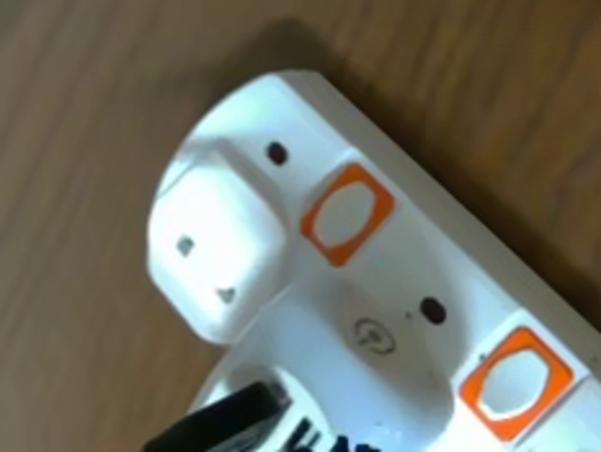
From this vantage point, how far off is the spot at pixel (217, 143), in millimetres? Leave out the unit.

218

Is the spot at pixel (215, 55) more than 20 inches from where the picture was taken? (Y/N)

N

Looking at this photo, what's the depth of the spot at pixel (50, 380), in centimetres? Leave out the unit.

33.7

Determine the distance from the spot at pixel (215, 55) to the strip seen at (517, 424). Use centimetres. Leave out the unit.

13.8

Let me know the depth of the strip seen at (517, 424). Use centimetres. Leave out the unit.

17.9

